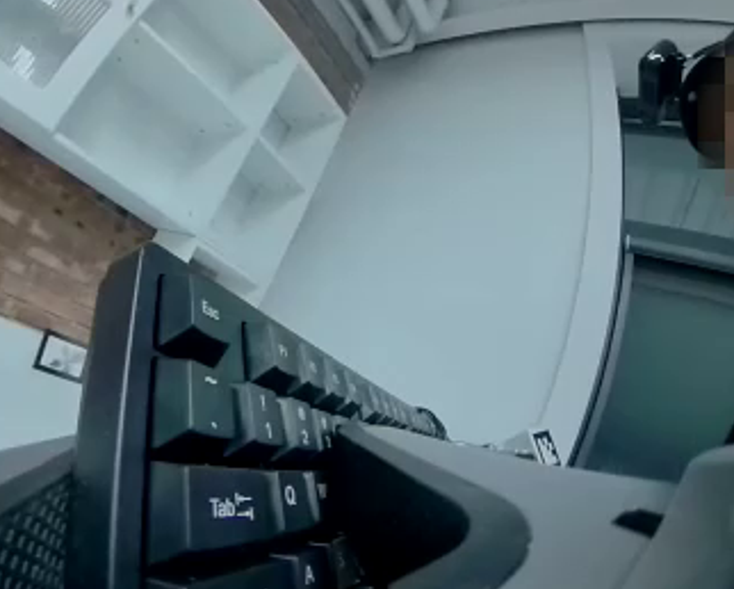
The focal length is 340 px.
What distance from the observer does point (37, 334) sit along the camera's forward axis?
2.064 feet

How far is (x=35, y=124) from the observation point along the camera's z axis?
36.3cm

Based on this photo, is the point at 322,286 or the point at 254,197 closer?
the point at 254,197

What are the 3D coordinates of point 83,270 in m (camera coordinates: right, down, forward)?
(-0.775, -0.053, 0.735)

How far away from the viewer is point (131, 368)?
0.238ft

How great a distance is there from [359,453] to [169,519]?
0.061 m

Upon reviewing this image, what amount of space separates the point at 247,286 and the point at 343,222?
0.527m

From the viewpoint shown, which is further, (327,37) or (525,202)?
(327,37)

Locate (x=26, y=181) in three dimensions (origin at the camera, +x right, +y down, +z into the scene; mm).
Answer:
(-820, -280, 539)

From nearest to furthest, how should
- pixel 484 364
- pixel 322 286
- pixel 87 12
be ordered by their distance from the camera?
pixel 87 12, pixel 484 364, pixel 322 286

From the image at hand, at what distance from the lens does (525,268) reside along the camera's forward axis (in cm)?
105.8

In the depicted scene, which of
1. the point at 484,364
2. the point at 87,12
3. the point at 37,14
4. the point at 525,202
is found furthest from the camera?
the point at 525,202

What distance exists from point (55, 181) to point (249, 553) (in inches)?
38.92

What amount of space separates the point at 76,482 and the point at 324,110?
1193 mm

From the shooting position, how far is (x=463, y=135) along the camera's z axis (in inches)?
51.12

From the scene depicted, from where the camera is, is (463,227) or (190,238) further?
(463,227)

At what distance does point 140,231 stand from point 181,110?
1.279ft

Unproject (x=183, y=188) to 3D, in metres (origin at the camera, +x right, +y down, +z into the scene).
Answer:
(-0.482, -0.292, 0.812)

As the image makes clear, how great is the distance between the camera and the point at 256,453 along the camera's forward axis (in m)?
0.090

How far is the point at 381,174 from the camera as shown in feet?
4.487

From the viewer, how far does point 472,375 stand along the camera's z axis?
1.000 meters

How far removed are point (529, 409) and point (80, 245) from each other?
1.281 meters

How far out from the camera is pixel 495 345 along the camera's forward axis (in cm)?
100.9
